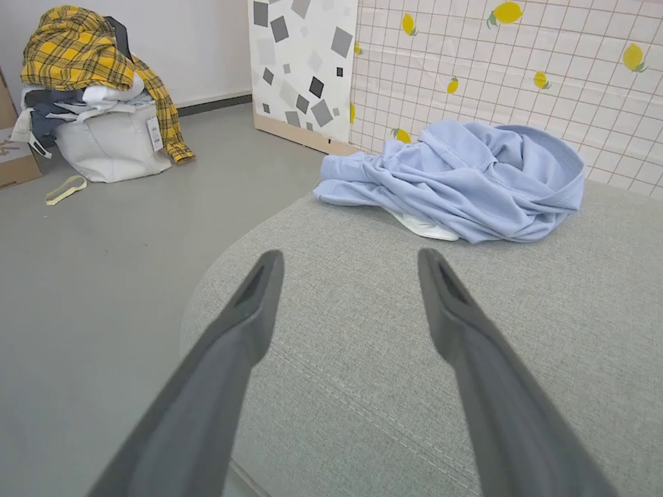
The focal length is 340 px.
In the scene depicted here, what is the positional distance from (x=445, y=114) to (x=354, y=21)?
1.421 ft

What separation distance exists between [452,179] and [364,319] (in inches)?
6.50

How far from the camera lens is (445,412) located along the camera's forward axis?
0.217m

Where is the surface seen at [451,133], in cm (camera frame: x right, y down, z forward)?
(15.3, -14.7, 41.7)

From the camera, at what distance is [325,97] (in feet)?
4.173

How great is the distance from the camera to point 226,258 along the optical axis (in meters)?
0.359

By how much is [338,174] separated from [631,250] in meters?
0.320

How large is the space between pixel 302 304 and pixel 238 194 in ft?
3.118

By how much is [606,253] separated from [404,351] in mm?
239

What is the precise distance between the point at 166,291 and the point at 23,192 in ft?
2.701

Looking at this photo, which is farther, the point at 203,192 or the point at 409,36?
the point at 203,192

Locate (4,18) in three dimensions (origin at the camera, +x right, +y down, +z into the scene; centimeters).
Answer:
(-113.4, -79.2, 107.3)

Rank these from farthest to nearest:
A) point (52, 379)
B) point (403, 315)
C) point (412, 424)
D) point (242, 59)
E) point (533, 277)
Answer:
point (242, 59) → point (52, 379) → point (533, 277) → point (403, 315) → point (412, 424)

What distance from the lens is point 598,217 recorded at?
37.2cm

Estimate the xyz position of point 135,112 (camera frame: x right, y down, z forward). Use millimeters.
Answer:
(-643, -449, 1079)

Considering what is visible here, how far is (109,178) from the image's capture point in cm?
117.0

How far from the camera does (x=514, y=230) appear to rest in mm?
312

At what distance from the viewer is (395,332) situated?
0.846ft

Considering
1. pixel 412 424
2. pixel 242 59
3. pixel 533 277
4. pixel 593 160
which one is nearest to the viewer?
pixel 412 424

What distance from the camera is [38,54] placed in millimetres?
948

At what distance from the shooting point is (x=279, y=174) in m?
1.278

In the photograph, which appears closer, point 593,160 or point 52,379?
point 52,379

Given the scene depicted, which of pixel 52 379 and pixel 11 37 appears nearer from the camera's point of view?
pixel 52 379
